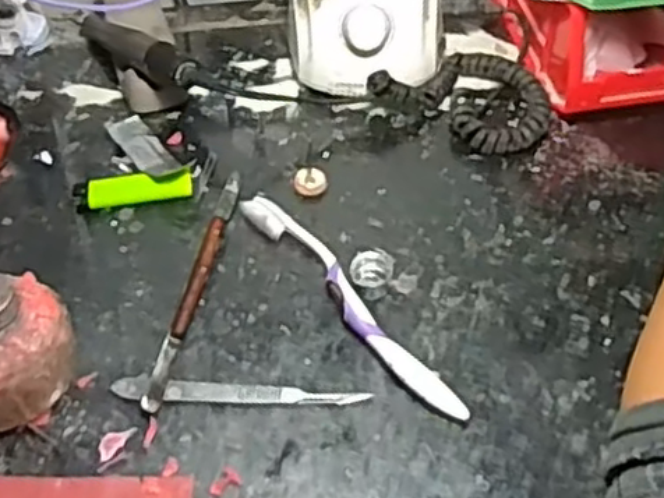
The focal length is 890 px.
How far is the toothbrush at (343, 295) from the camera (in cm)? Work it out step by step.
Edge pixels: (254, 197), (463, 422)
Physical span across the line of sight ≈ 17.8 cm
Span in pixels = √((463 - 254)² + (422 - 197)²) = 307 px
Distance from the camera = focal length × physical span / span in pixels = 890 × 17.8 / 307 = 51.6 cm
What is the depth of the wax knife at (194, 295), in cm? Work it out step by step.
Edge pixels: (235, 175), (146, 413)
Physical span across the line of sight ≈ 15.3 cm
Span in pixels = √((235 - 146)² + (413 - 175)²) = 254 px
Distance from the camera = focal length × physical span / span in pixels = 890 × 15.3 / 254 = 53.6 cm
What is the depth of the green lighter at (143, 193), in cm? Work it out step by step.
Edge pixels: (77, 197), (195, 180)
Physical span across the line of sight ≈ 7.9 cm
Span in pixels = √((195 - 77)² + (197 - 180)²) = 119 px
Distance from the camera = focal length × physical span / span in pixels = 890 × 7.9 / 119 = 59.1 cm
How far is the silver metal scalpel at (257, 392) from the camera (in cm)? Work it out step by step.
Edge pixels: (111, 386), (357, 404)
Physical span across the line of sight ≈ 13.4 cm
Span in pixels = √((357 - 111)² + (404 - 386)²) = 247 px
Distance from the camera = focal length × physical span / span in pixels = 890 × 13.4 / 247 = 48.3 cm
